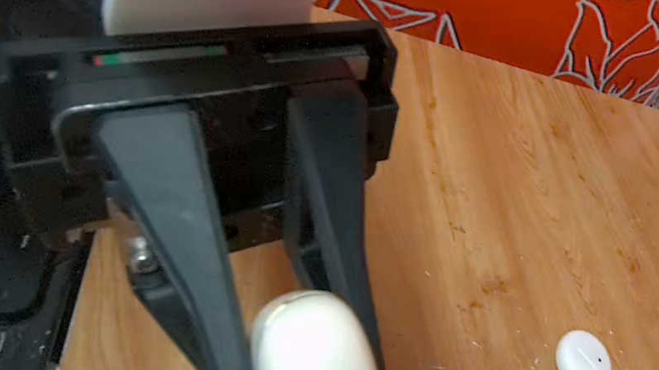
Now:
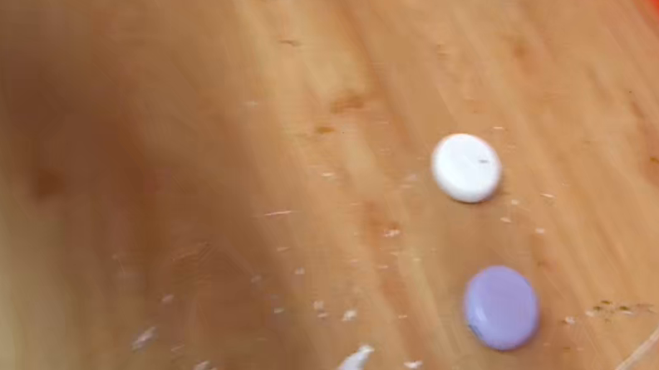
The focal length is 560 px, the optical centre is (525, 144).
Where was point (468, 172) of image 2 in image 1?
[585, 367]
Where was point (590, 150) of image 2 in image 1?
out of view
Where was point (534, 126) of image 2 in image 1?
[641, 337]
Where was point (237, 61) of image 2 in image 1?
[422, 238]
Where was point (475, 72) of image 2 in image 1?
[596, 279]
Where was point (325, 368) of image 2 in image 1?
out of view
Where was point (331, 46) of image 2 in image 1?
[489, 238]
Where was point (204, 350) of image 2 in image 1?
out of view
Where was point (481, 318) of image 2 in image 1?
out of view
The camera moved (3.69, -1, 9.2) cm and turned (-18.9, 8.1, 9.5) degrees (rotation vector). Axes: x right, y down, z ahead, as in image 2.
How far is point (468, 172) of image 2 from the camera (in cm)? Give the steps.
Same point in image 1: (585, 367)
Lens distortion: small, but non-square pixels can throw off triangulation
Estimated depth: about 39.0 cm
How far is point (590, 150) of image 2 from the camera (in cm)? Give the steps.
Same point in image 1: out of view, so can't triangulate
Estimated depth: about 49.5 cm
